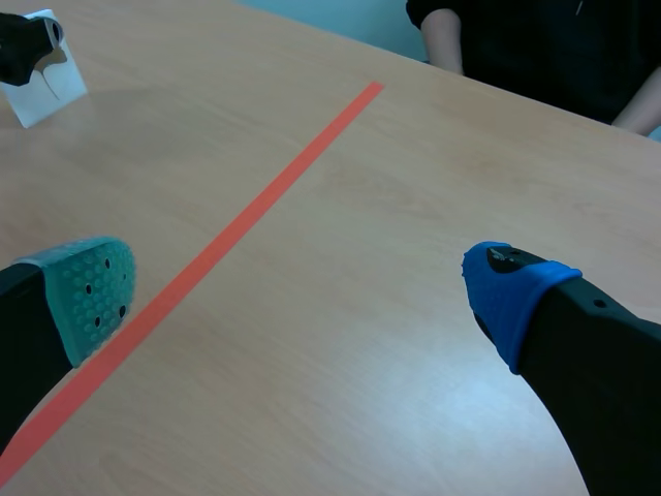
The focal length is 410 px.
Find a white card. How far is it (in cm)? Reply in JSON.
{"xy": [52, 88], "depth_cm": 46.6}
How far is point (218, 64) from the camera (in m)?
0.568
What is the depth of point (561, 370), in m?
0.078
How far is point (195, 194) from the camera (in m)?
0.413
